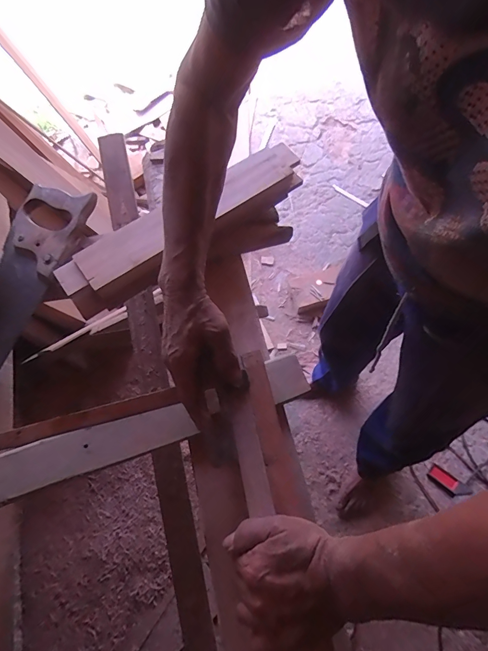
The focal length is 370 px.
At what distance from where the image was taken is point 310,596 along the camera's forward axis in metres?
0.324

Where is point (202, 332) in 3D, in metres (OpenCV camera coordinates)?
(-0.045, 0.007, 0.398)

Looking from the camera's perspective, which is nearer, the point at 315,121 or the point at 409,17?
the point at 409,17

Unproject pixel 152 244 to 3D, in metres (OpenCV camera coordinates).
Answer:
(-0.131, -0.116, 0.521)

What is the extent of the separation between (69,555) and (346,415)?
891 millimetres

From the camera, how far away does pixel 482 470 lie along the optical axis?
3.585 feet

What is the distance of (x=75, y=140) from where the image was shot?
1.733 m

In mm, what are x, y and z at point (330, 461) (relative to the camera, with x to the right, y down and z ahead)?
(265, 416, 1131)

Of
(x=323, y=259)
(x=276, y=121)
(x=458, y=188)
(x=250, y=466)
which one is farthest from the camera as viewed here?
(x=276, y=121)

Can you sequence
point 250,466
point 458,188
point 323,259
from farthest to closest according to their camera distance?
point 323,259 > point 250,466 > point 458,188

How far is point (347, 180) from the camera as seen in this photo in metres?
1.595

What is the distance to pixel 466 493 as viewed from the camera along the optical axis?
1.053 meters

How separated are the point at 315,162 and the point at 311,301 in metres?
0.744

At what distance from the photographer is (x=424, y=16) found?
19.7 centimetres

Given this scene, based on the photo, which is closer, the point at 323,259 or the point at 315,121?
the point at 323,259

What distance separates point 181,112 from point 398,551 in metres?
0.437

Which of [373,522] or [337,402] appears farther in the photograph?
[337,402]

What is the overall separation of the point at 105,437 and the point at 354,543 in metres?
0.326

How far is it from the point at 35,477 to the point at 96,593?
754 millimetres

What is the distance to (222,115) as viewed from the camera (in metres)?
0.386

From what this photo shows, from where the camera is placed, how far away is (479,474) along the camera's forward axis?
1085mm

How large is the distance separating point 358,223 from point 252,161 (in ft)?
3.334

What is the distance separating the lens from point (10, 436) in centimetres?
41.2
